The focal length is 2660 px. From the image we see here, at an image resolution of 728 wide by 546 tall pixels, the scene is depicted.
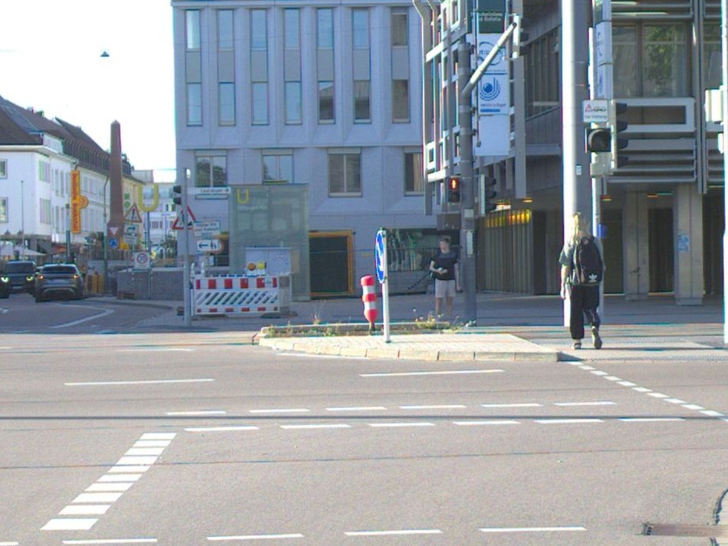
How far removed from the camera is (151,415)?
72.9 feet

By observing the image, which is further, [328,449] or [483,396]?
[483,396]

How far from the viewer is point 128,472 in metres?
17.3

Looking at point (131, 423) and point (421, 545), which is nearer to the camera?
point (421, 545)

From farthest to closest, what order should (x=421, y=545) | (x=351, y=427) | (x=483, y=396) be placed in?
(x=483, y=396) → (x=351, y=427) → (x=421, y=545)

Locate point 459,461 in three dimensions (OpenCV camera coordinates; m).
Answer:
(0.64, 1.26, 17.81)

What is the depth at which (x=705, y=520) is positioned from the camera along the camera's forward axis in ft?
46.1

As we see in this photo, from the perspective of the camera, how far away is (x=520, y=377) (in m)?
26.4

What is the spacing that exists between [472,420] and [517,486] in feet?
17.7

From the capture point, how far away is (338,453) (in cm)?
1845

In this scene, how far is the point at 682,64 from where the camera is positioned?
7213cm

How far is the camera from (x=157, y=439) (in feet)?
64.7

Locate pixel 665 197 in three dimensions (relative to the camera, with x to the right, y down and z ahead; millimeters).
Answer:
(8456, -2104, 74406)

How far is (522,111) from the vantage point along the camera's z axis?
66.8 m

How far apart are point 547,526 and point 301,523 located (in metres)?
1.30

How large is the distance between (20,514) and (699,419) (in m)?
8.33

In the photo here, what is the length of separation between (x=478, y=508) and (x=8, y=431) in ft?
22.4

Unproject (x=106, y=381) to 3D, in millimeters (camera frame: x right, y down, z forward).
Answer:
(-2529, 1066, 26332)

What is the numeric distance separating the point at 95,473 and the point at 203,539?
161 inches

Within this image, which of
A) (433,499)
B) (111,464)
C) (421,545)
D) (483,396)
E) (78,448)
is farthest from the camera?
(483,396)

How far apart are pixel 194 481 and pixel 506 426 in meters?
4.52

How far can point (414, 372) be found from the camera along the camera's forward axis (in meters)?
27.1

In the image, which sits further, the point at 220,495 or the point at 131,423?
the point at 131,423
